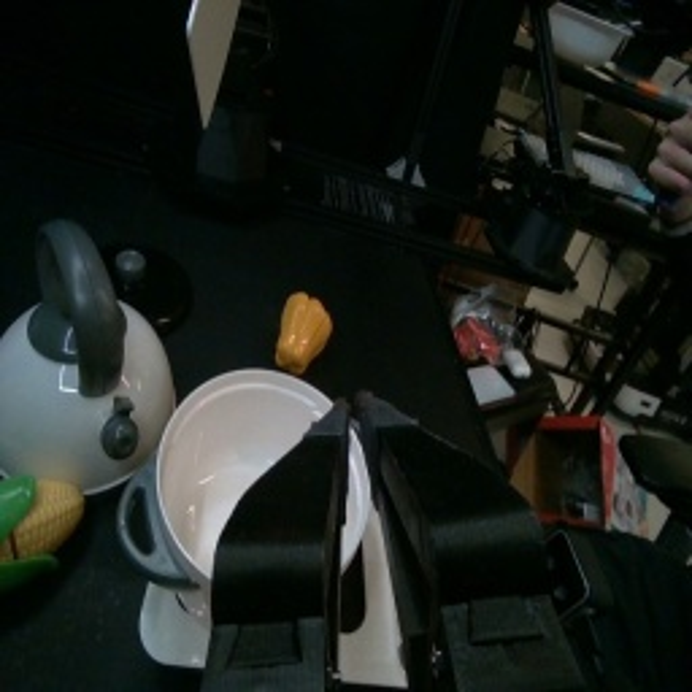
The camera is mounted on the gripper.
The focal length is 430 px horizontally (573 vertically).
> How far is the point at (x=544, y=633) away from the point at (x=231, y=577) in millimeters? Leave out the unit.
53
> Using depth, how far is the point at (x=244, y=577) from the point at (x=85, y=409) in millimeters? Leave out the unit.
256
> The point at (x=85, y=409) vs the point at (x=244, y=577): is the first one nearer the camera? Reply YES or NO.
NO.
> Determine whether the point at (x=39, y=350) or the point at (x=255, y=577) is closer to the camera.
point at (x=255, y=577)
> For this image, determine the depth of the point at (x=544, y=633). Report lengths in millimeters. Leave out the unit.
70
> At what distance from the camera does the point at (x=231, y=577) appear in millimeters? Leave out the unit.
71
